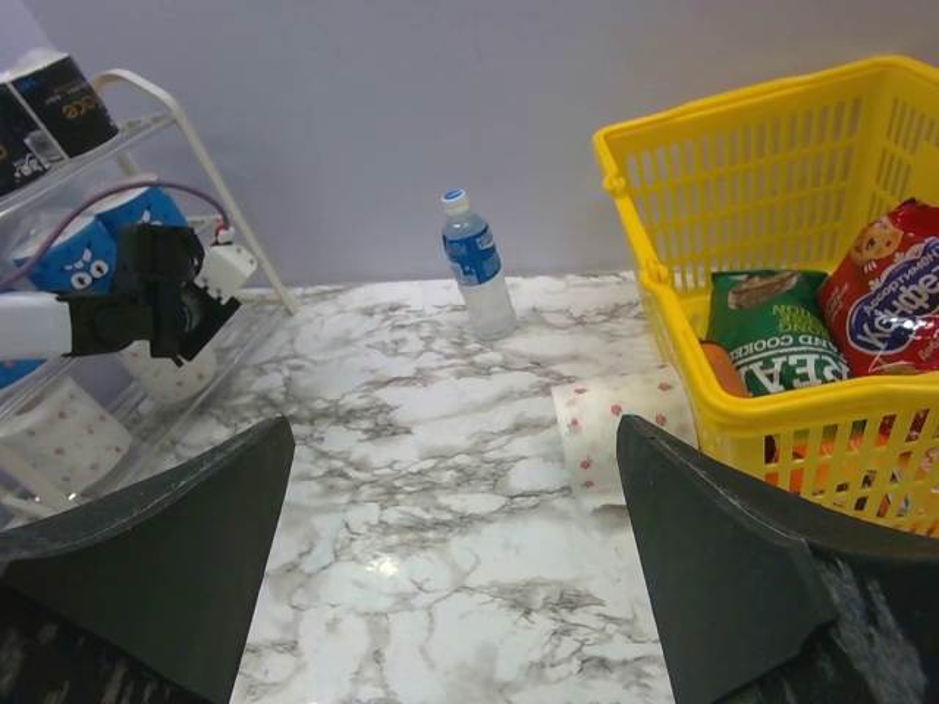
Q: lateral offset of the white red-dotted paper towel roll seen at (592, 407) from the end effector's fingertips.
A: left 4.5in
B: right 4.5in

B: right 4.5in

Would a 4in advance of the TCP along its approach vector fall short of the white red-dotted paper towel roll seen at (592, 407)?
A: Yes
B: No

A: Yes

